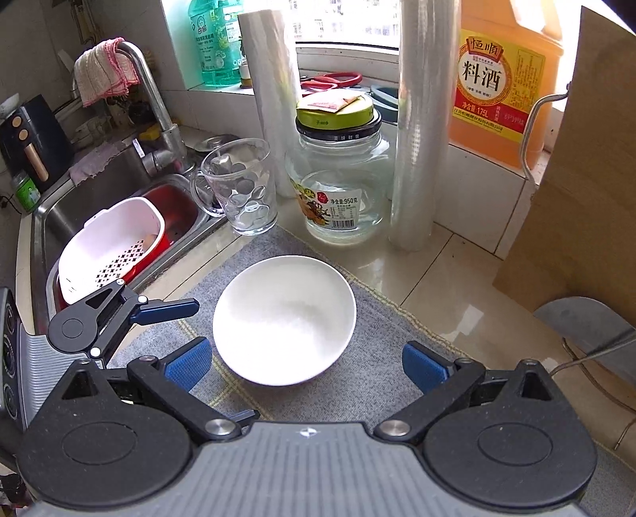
What's the depth to the spot at (147, 230)?
About 44.3 centimeters
In this picture, how far from the camera is the spot at (360, 348)?
About 24.7 centimeters
How much farther than the spot at (290, 162) is the spot at (251, 123) from the camera?
About 18.7 centimeters
